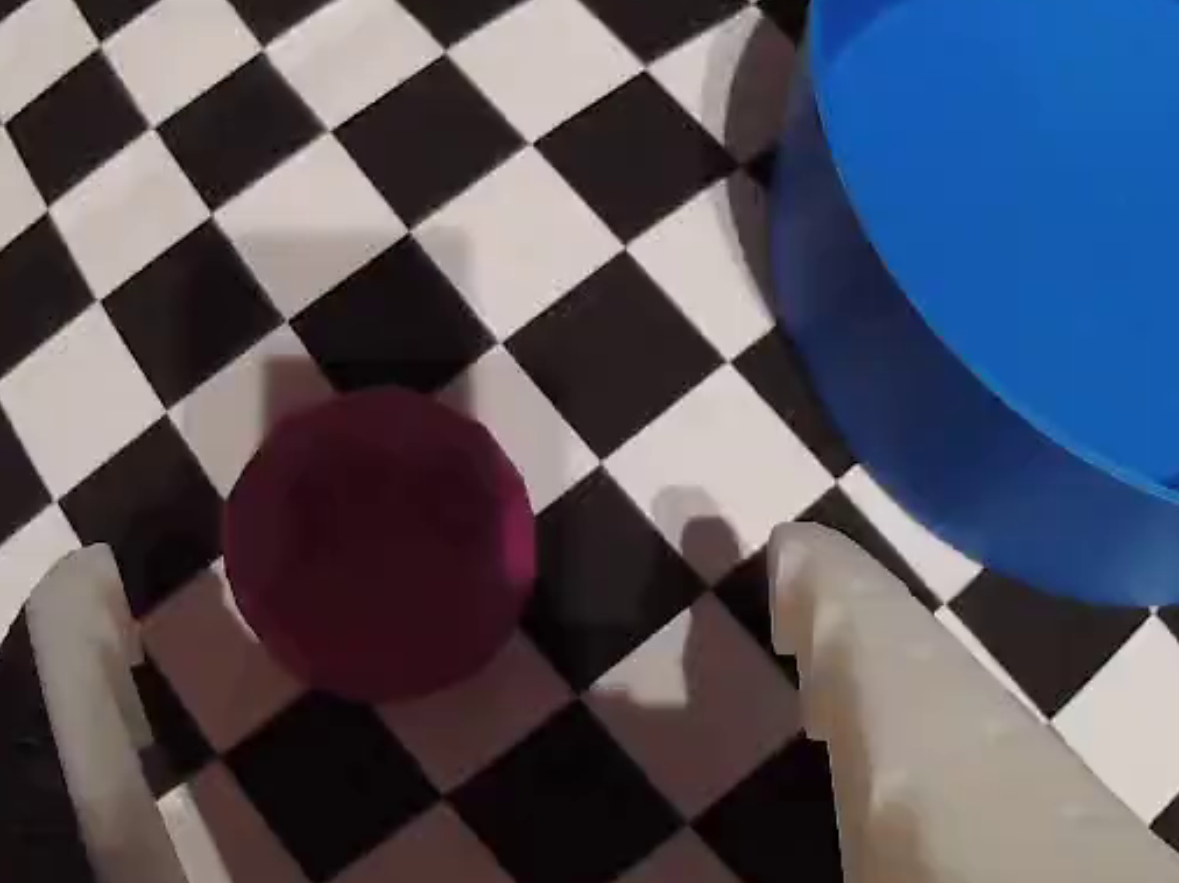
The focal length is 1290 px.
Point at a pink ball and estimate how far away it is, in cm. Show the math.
Pixel: (376, 516)
Opposite edges: (328, 402), (432, 688)
Size in pixels = sqrt((432 - 328)^2 + (688 - 402)^2) = 304 px
Actual size ≈ 3.1 cm
Distance = focal length * actual size / size in pixels = 1290 * 3.1 / 304 = 13.2 cm
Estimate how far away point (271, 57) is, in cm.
17.6
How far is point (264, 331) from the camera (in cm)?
16.0
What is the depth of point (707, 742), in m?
0.142
